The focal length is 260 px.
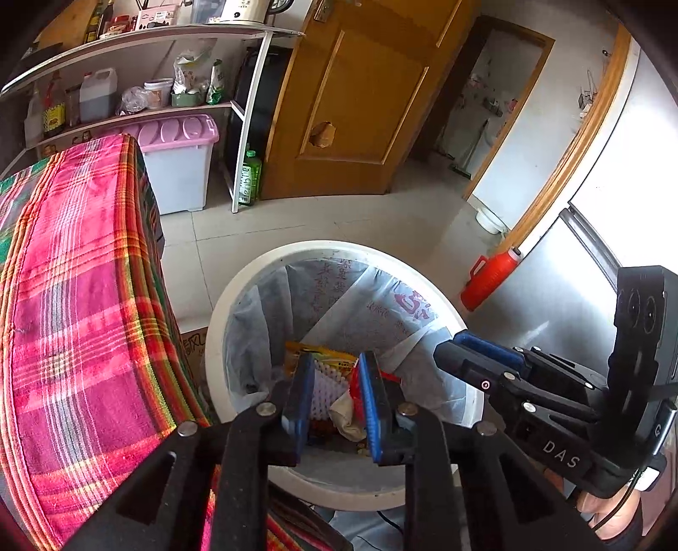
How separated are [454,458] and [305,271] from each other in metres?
0.216

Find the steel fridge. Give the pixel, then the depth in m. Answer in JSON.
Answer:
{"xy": [551, 288], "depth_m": 0.393}

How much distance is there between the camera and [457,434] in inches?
2.58

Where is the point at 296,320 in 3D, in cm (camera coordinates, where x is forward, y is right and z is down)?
(29.8, -4.4, 3.4)

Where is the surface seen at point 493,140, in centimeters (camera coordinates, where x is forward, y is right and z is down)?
(240.4, 198.3, -189.1)

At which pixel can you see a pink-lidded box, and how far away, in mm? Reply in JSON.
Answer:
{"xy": [178, 165], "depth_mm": 672}

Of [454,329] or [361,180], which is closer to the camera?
[454,329]

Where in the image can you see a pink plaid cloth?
[76, 296]

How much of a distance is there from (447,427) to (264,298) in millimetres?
192

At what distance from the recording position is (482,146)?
2553 millimetres

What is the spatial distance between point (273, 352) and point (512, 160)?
2.256 meters

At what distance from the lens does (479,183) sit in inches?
73.32

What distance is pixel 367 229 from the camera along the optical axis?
1154 millimetres

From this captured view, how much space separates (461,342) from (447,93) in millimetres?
2693

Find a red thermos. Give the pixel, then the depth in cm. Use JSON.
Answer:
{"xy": [491, 275], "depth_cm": 84.6}

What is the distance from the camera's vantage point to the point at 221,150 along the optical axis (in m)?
1.031

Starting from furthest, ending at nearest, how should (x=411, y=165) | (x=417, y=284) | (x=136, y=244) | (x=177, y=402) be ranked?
(x=411, y=165)
(x=417, y=284)
(x=136, y=244)
(x=177, y=402)

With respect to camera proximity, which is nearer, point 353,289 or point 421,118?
point 353,289

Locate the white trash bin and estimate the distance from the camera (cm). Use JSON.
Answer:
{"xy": [339, 250], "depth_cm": 25.6}

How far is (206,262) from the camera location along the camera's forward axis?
75.4 cm

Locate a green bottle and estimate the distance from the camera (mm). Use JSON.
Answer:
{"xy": [250, 178], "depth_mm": 885}

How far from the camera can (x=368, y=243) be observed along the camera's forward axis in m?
1.086

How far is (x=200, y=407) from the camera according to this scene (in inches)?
4.10
